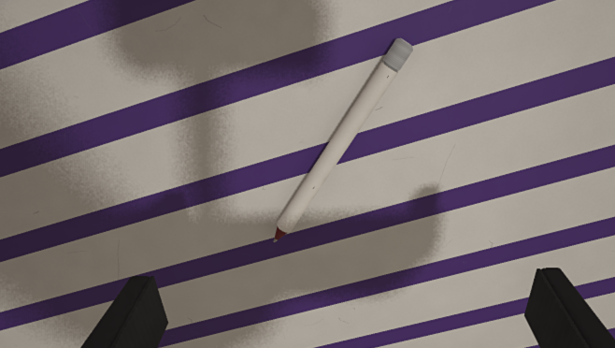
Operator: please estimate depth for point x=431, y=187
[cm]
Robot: 18 centimetres
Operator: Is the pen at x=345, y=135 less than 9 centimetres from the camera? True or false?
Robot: false
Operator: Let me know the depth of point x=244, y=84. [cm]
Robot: 17 centimetres
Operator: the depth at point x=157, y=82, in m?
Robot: 0.17 metres
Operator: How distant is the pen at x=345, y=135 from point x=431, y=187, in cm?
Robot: 5 centimetres
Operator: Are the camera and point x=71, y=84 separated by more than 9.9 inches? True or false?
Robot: false
